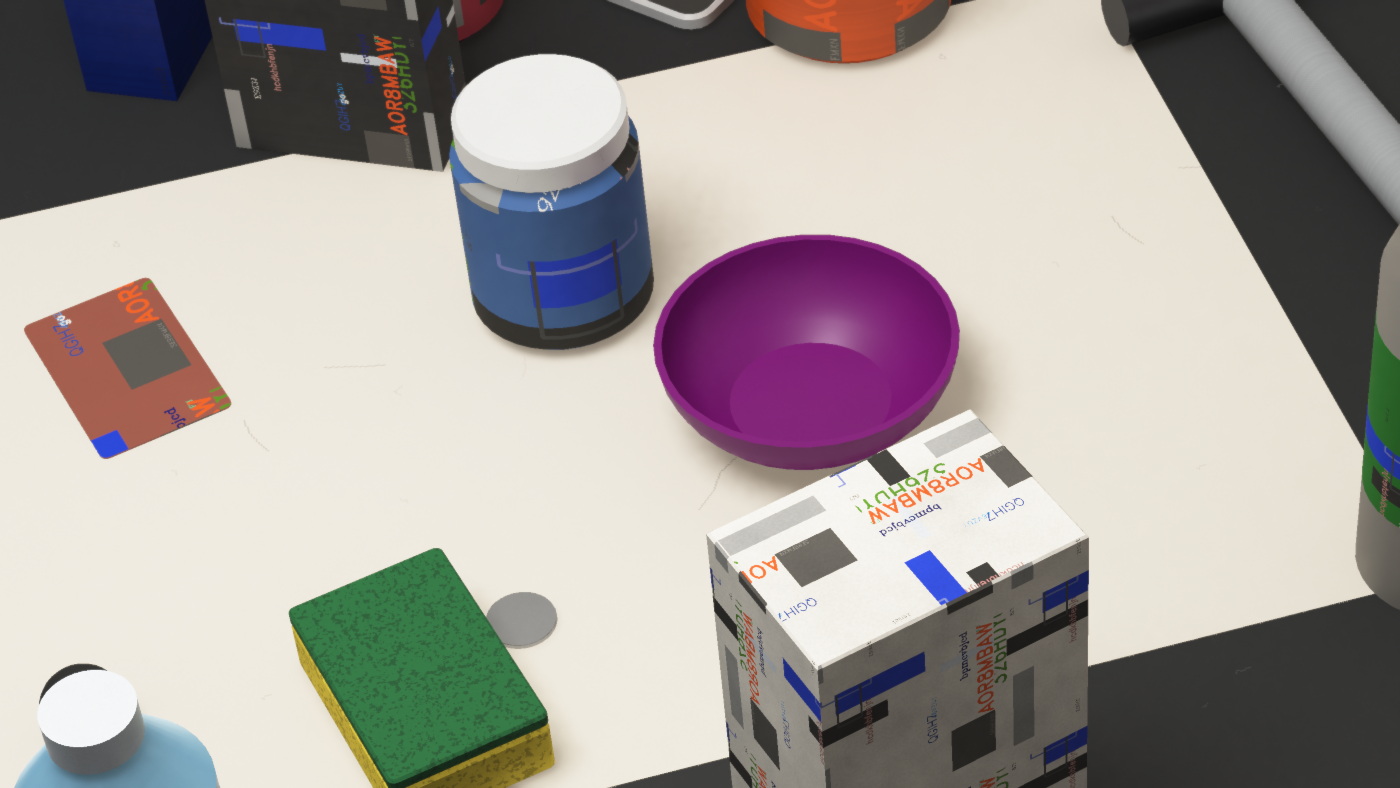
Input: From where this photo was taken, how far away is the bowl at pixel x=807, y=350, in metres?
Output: 1.32
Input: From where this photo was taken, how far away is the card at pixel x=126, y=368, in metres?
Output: 1.34
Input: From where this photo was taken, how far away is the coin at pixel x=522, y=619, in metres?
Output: 1.23
